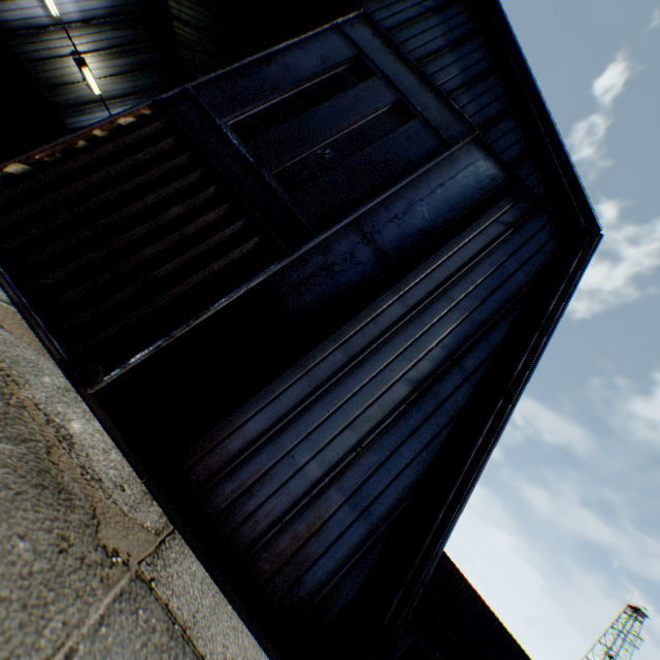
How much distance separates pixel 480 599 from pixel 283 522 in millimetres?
23144

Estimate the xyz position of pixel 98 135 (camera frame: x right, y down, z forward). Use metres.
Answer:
(-4.77, -4.00, 6.80)

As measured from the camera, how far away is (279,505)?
5.72 metres

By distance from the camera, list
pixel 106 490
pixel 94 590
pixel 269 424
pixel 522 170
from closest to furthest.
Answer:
pixel 94 590
pixel 106 490
pixel 269 424
pixel 522 170

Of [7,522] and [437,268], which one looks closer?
[7,522]

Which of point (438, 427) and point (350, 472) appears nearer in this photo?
point (350, 472)

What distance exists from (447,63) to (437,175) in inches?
154

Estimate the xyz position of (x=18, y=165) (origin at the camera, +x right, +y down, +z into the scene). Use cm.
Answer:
(-597, -315, 632)

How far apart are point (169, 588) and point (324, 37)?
11.7m

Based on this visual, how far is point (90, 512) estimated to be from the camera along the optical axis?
11.8ft

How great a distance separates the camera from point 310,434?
20.0 ft

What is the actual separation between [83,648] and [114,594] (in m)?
0.66

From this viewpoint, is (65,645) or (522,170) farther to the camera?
(522,170)

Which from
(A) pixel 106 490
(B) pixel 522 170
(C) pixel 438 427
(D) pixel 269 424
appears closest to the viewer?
(A) pixel 106 490

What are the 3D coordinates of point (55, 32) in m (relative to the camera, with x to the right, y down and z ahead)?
(-14.37, -15.55, 17.25)

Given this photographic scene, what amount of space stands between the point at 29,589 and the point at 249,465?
137 inches

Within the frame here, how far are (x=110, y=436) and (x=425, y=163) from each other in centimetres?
861

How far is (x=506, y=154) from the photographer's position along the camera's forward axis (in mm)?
8789

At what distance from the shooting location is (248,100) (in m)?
7.61

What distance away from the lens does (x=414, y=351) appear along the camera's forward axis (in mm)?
6887

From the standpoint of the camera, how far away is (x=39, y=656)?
86.4 inches

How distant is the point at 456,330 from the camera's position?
7.18 metres

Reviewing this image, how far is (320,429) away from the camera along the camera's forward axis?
6.16m
